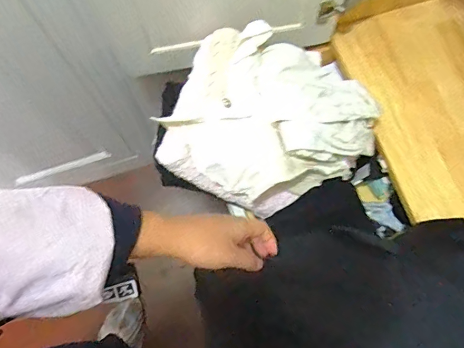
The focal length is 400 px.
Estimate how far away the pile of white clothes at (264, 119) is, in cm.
60.8
